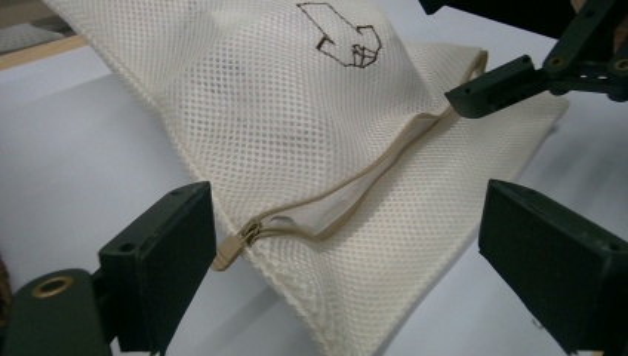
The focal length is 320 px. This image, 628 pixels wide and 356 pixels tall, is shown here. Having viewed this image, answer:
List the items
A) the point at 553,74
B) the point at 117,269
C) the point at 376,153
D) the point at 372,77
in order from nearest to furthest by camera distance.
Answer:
the point at 117,269
the point at 553,74
the point at 376,153
the point at 372,77

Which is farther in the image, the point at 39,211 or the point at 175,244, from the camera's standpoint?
the point at 39,211

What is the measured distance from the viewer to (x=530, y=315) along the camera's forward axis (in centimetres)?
16.4

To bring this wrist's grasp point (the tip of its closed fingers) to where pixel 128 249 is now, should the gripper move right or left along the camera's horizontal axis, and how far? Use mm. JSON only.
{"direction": "left", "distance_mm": 48}

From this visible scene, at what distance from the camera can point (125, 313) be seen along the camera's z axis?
65mm

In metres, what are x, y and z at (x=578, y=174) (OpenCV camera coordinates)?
(0.188, -0.003, 0.227)

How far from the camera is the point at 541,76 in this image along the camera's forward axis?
0.16 metres

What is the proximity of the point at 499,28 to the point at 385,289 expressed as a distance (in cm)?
36.1

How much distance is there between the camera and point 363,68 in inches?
8.77

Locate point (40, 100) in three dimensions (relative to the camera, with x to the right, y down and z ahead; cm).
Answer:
(-24.7, -7.1, 28.8)

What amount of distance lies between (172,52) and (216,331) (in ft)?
0.58

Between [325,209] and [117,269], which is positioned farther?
[325,209]

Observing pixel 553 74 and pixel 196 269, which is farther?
pixel 553 74

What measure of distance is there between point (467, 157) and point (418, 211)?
6.4cm

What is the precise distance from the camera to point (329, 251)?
18.8 cm

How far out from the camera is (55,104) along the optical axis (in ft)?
0.93

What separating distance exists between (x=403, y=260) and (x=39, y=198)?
24.2 cm

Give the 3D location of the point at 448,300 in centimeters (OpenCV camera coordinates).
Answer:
(7.1, 6.5, 17.0)

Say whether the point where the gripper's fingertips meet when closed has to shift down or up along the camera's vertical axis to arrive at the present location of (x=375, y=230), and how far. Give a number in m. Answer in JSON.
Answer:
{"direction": "down", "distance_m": 0.024}

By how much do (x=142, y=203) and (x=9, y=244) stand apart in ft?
0.25

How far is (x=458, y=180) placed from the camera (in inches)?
8.69

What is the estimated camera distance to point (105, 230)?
0.654ft

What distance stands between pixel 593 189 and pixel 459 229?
0.351 ft

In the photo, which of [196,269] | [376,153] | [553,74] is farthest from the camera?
[376,153]

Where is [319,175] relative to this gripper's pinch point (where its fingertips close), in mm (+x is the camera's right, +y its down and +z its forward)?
(-7, -9, 57)

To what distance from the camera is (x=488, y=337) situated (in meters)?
0.16

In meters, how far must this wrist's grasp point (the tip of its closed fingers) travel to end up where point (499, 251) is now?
0.05
